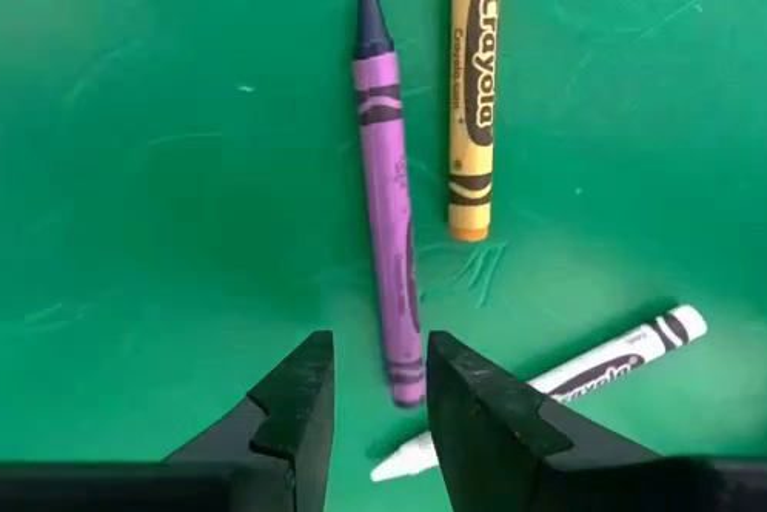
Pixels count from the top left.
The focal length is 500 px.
does the gripper's pointing line pass within 4 cm of the white crayon @ [678, 326]
(yes/no)

No.

What would it take, sideways and vertically, for the arm to point at the gold crayon @ [476, 39] in centimeters? A rough figure will do.

2 cm right; 6 cm up.

How far is the white crayon @ [678, 326] in front of your fingers, counting only the gripper's forward direction in centimeters? A rough figure will do.

2 cm.

